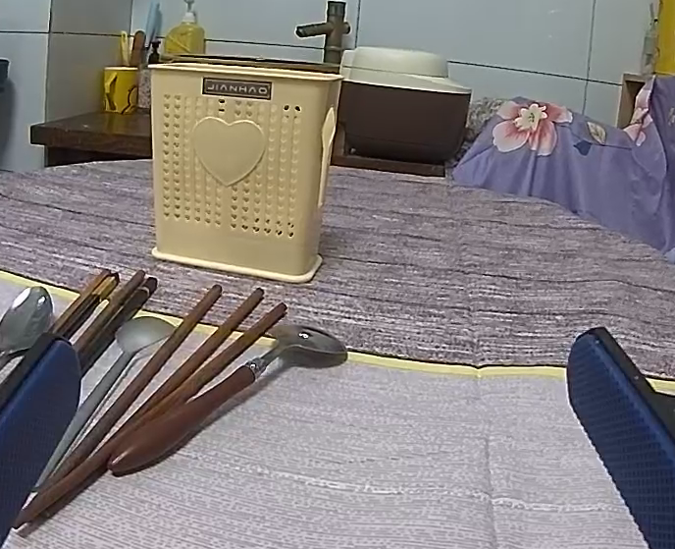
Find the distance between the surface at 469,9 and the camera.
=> 132.0 centimetres
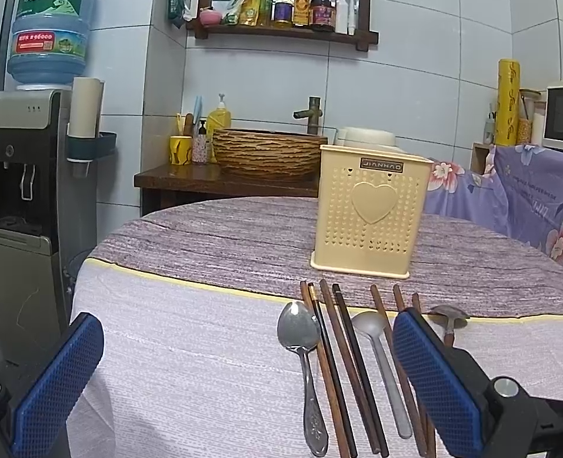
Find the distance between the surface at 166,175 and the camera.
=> 103.8 centimetres
